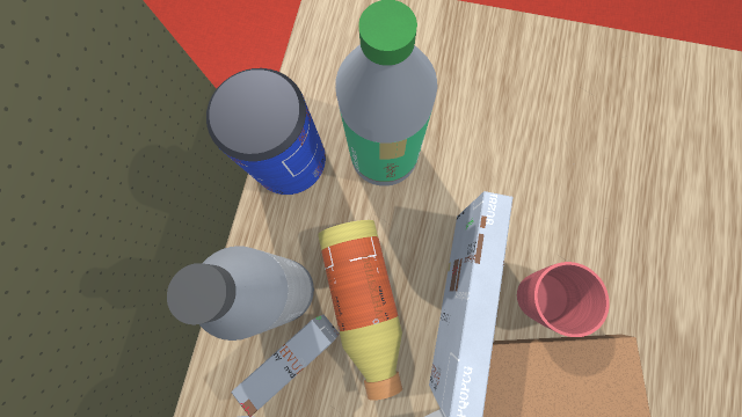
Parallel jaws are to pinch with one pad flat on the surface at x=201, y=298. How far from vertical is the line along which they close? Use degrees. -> 0 degrees
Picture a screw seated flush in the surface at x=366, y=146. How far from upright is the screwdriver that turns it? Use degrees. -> 90 degrees
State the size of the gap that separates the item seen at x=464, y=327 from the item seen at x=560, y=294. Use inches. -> 1.5 inches
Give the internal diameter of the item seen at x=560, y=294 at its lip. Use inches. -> 2.0 inches
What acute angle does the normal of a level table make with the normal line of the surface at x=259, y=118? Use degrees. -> 0 degrees
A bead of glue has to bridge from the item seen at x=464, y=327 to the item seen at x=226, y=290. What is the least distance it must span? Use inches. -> 4.7 inches
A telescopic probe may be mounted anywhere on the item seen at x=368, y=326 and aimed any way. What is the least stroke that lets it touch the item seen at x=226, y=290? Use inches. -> 0.7 inches
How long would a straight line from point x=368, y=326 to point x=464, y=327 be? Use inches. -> 3.2 inches
